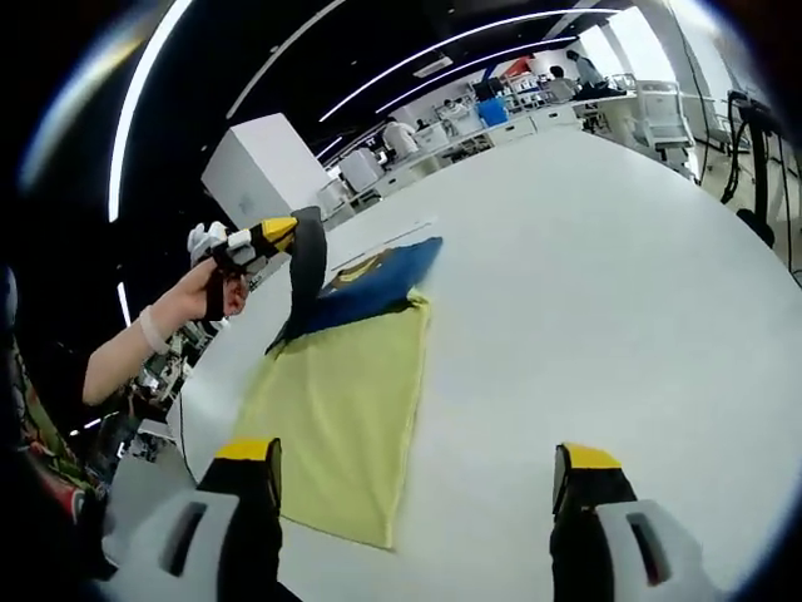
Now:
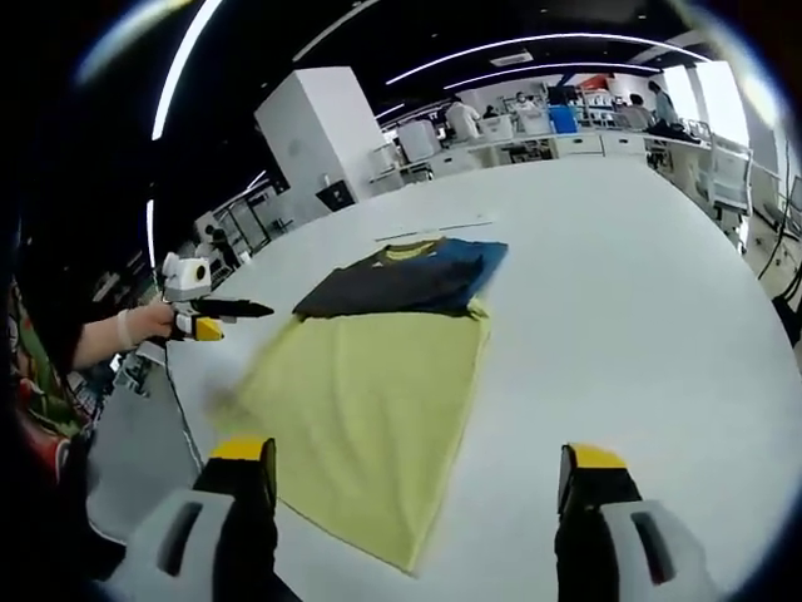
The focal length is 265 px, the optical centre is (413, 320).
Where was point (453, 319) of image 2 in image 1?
[398, 314]
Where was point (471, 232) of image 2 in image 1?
[411, 237]
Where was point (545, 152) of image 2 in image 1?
[484, 148]
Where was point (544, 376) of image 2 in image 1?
[485, 336]
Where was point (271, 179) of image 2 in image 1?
hidden
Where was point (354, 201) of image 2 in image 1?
hidden
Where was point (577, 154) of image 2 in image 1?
[511, 141]
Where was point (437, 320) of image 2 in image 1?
[385, 319]
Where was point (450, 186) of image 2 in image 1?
[392, 202]
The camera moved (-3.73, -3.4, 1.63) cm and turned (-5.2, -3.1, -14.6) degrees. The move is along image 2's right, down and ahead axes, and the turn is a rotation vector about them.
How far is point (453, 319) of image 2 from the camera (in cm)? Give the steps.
Match in image 1: (398, 314)
Lens distortion: small
Without the rotation = (398, 314) rotated by (5.2, 3.1, 14.6) degrees = (417, 288)
Shift in x = 417 - 453 = -36 px
Pixels from centre = 417 - 413 = 4 px
Depth = (focal length · move right - pixels from centre · move ahead) / shift = (265 · (-3.73) - 4 · 1.63) / (-36) = (-988.45 - 6.52) / (-36) = -994.97 / (-36) = 27.6 cm
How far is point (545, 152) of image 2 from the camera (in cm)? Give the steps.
Match in image 1: (484, 148)
Lens distortion: too large to triangulate
Depth by eye ≈ 324.3 cm
